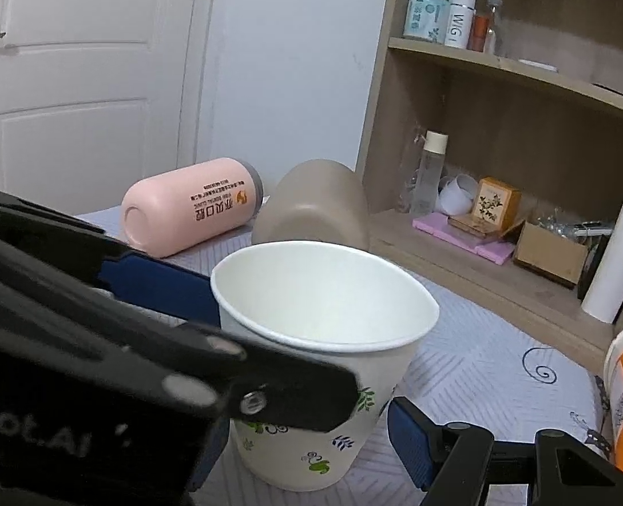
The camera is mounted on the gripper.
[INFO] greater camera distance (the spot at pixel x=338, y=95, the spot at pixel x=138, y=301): the spot at pixel x=338, y=95
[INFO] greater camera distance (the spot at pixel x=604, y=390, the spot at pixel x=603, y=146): the spot at pixel x=603, y=146
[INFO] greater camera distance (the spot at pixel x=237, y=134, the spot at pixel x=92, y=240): the spot at pixel x=237, y=134
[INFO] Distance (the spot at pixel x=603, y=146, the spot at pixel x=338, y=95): 0.685 m
